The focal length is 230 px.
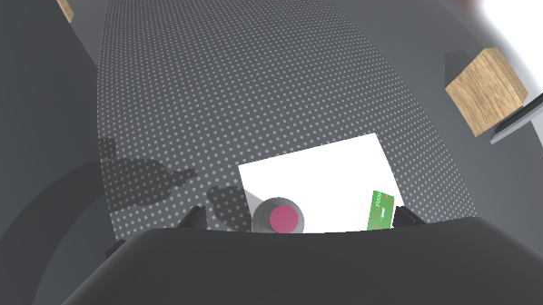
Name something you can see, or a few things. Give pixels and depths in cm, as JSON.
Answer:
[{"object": "card", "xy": [380, 211], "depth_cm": 39.5}, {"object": "bottle", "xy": [279, 217], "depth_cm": 22.5}]

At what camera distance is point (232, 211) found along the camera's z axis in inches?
14.77

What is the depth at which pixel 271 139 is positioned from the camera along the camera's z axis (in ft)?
1.43

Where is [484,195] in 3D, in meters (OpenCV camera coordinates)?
(1.805, 0.358, 1.274)

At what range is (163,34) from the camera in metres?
0.53

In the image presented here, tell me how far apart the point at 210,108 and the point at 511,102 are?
2146 millimetres

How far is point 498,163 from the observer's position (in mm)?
1424

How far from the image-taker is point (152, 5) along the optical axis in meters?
0.60

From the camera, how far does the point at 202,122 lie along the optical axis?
1.427 ft

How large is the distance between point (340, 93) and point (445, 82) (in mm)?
2070

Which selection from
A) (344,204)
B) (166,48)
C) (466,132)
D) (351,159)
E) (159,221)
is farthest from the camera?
(466,132)

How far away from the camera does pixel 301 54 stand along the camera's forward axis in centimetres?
53.5

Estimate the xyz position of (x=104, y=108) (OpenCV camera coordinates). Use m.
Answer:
(-0.399, -0.107, 0.429)

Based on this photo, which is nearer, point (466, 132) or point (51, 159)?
point (51, 159)

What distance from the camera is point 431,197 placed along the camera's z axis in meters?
0.42

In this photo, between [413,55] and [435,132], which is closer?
[435,132]

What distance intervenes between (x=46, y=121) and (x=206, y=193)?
586 mm

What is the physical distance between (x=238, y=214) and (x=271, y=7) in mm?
618
